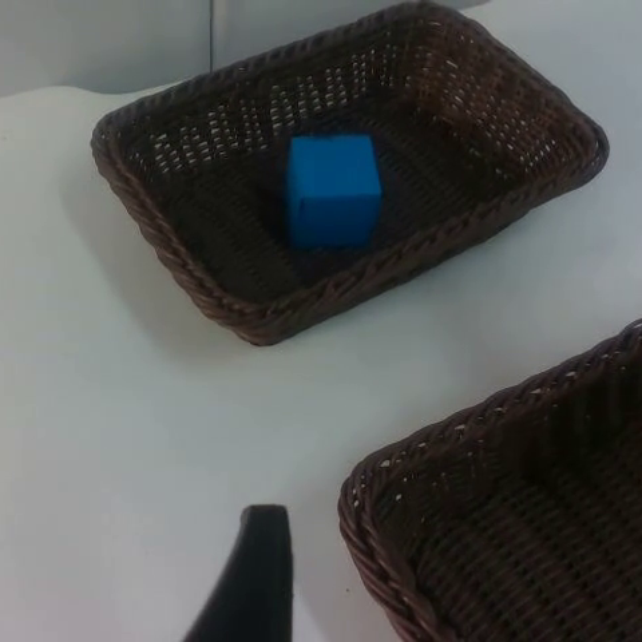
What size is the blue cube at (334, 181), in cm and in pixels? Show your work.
True size ≈ 6.8 cm
Edge pixels: (334, 137), (334, 246)
Size in the image = 246 - 137 = 109 px
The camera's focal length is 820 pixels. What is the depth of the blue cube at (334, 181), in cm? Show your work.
Distance from the camera = focal length * true size / size in the image = 820 * 6.8 / 109 = 51.2 cm
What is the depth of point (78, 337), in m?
0.51
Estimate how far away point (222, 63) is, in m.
0.69
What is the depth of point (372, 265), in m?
0.46
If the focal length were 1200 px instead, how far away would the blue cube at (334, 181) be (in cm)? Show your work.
Distance from the camera = focal length * true size / size in the image = 1200 * 6.8 / 109 = 74.9 cm
